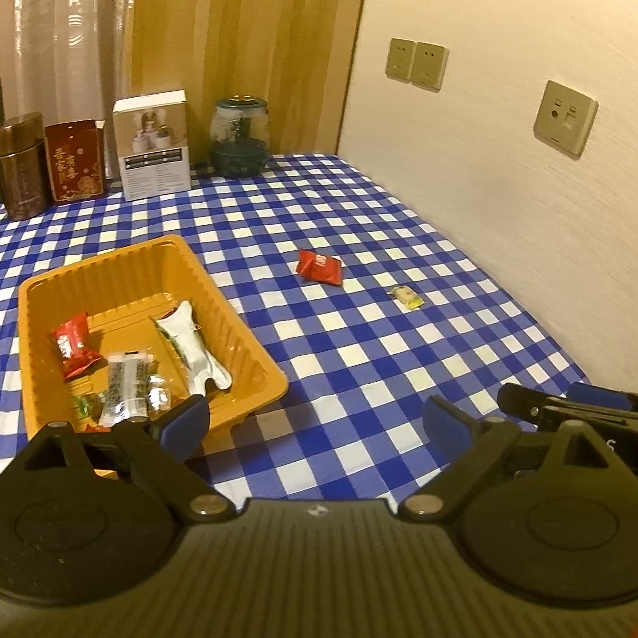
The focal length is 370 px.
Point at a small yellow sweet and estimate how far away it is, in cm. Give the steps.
Pixel: (406, 297)
Edge pixels: (393, 286), (420, 307)
Apparent size = sqrt((420 - 393)^2 + (307 - 286)^2) = 34 px
Actual size: about 4.5 cm
Depth = focal length * actual size / apparent size = 370 * 4.5 / 34 = 49.0 cm
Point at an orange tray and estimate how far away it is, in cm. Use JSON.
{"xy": [248, 354], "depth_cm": 30.7}
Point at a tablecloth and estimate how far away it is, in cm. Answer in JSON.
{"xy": [376, 344], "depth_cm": 41.7}
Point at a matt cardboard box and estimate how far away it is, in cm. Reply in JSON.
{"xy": [152, 145], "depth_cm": 56.8}
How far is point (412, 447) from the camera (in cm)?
31.9
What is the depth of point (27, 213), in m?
0.527
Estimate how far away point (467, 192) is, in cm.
56.6
